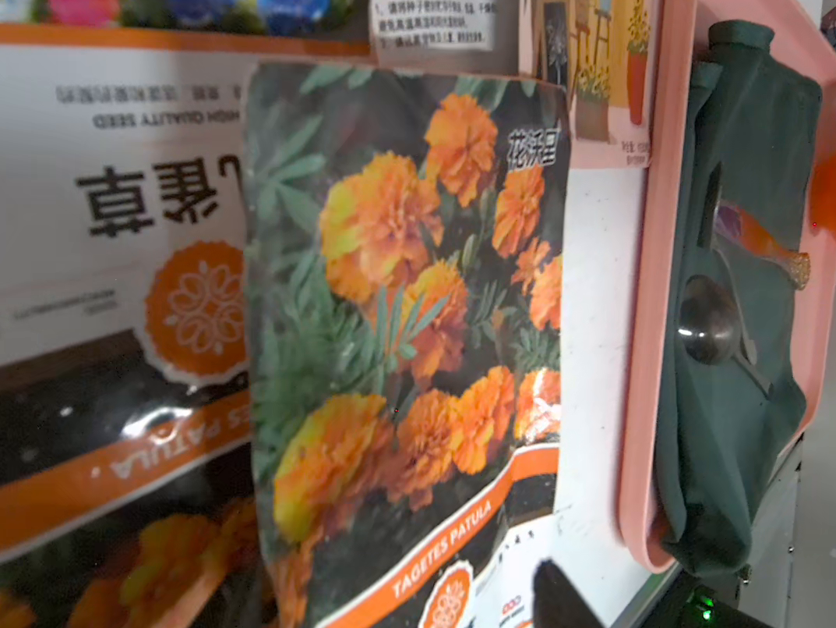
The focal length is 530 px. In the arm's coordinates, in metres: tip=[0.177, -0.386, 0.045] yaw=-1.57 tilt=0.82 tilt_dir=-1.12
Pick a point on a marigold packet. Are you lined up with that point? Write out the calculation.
Marigold packet: at (402, 316)
Where the gripper would land if it went straight down: (333, 538)
Gap right in the image ≈ 0.016 m
Gap up in the image ≈ 0.042 m
Image right, in the arm's axes = (cos(yaw), sin(yaw)) = (cos(-1.57), sin(-1.57)) = (0.001, -1.000)
Image up, in the arm's axes = (-sin(yaw), cos(yaw)) = (1.000, 0.001)
Move = gap right × image right + gap up × image up = 0.016 × (0.001, -1.000) + 0.042 × (1.000, 0.001) = (0.042, -0.016) m
Target = tip + move = (0.177, -0.386) + (0.042, -0.016) = (0.219, -0.402) m
Distance to move = √(0.042² + (-0.016)²) = 0.045 m
Lined up (within 0.02 m)? 0.045 ≥ 0.02, so no
